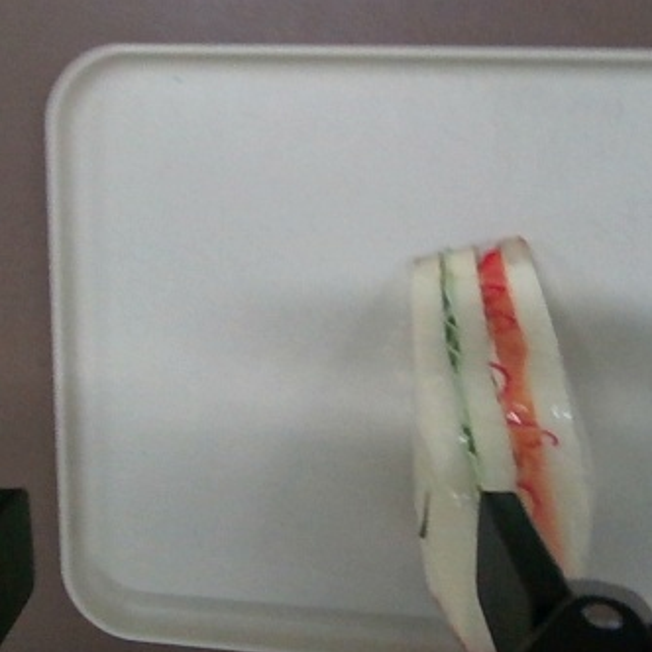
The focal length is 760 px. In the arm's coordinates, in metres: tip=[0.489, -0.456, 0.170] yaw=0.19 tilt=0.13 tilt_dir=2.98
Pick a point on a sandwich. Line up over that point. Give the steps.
Sandwich: pixel (499, 405)
Going straight down, the gripper lands at: (336, 332)
Error right in the image ≈ 0.063 m
Error up in the image ≈ -0.014 m
Image right, in the arm's axes = (cos(yaw), sin(yaw)) = (cos(0.19), sin(0.19)) = (0.982, 0.189)
Image up, in the arm's axes = (-sin(yaw), cos(yaw)) = (-0.189, 0.982)
Move = error right × image right + error up × image up = 0.063 × (0.982, 0.189) + (-0.014) × (-0.189, 0.982) = (0.065, -0.002) m
Target = tip + move = (0.489, -0.456) + (0.065, -0.002) = (0.554, -0.458) m
Length of the move = √(0.065² + (-0.002)²) = 0.065 m
Lined up before the move (within 0.02 m)? 0.065 ≥ 0.02, so no
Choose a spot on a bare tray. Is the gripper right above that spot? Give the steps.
Bare tray: pixel (234, 268)
Going straight down, the gripper lands at: (336, 332)
Error right in the image ≈ -0.045 m
Error up in the image ≈ 0.028 m
Image right, in the arm's axes = (cos(yaw), sin(yaw)) = (cos(0.19), sin(0.19)) = (0.982, 0.189)
Image up, in the arm's axes = (-sin(yaw), cos(yaw)) = (-0.189, 0.982)
Move = error right × image right + error up × image up = -0.045 × (0.982, 0.189) + 0.028 × (-0.189, 0.982) = (-0.049, 0.019) m
Target = tip + move = (0.489, -0.456) + (-0.049, 0.019) = (0.440, -0.437) m
Length of the move = √((-0.049)² + 0.019²) = 0.053 m
Lined up (within 0.02 m)? 0.053 ≥ 0.02, so no
